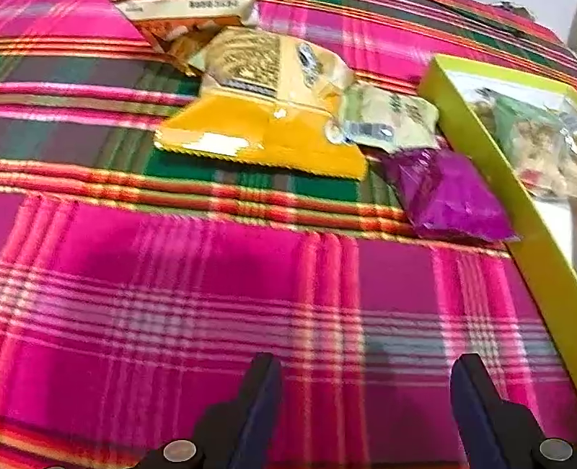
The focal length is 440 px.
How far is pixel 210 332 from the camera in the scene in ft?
0.552

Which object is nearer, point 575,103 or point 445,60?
point 445,60

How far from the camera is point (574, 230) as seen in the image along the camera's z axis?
0.763 feet

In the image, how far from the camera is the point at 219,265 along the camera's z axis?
0.618 ft

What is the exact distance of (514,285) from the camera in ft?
0.674

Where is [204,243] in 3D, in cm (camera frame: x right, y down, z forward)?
(-3.7, 0.4, 19.5)

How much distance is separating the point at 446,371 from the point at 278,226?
0.099m

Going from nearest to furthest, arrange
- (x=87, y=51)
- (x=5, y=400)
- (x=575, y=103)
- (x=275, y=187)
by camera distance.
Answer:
(x=5, y=400) < (x=275, y=187) < (x=87, y=51) < (x=575, y=103)

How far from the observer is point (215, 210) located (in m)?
0.207

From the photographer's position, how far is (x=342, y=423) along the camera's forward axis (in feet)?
0.497

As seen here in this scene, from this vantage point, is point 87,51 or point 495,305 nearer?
point 495,305

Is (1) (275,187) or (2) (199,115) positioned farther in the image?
(1) (275,187)

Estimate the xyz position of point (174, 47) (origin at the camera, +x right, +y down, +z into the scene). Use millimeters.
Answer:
(-69, -107, 235)

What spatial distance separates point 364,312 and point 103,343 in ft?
0.355

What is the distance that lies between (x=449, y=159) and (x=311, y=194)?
0.236ft

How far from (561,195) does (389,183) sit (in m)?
0.110

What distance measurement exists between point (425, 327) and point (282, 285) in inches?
2.54

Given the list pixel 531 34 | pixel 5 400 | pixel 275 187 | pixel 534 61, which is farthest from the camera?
pixel 531 34

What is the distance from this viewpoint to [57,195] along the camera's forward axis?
7.84 inches

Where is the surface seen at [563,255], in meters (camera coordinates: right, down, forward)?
(0.125, 0.009, 0.175)

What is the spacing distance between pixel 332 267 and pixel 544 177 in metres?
0.138

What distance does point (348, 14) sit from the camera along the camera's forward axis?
1.296ft

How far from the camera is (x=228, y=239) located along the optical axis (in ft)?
0.649
